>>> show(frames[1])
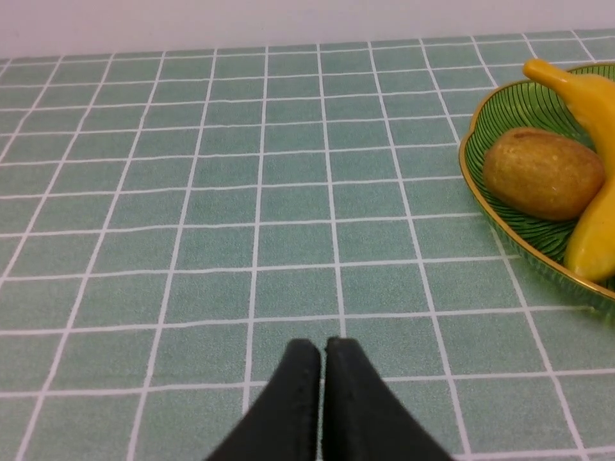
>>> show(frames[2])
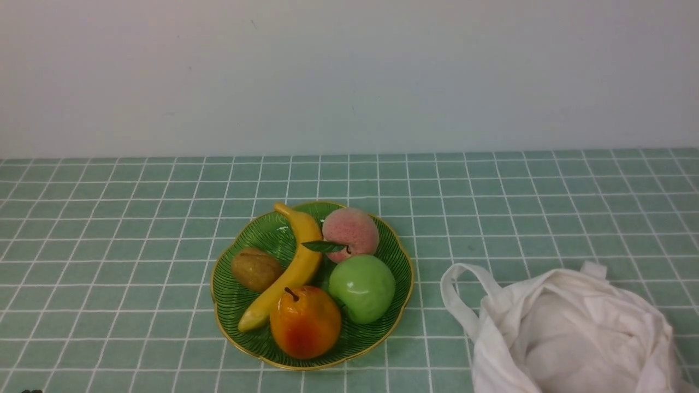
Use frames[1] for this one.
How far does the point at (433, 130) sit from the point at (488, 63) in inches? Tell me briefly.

They're about 4.9 in apart.

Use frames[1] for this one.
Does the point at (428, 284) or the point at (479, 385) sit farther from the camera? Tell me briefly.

The point at (428, 284), by depth.

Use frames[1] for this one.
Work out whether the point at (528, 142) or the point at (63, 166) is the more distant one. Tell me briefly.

The point at (63, 166), by depth.

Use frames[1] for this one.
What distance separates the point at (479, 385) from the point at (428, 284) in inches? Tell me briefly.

About 2.6 in, straight-line.

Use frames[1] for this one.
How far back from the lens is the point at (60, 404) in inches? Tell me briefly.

Around 10.5 in.

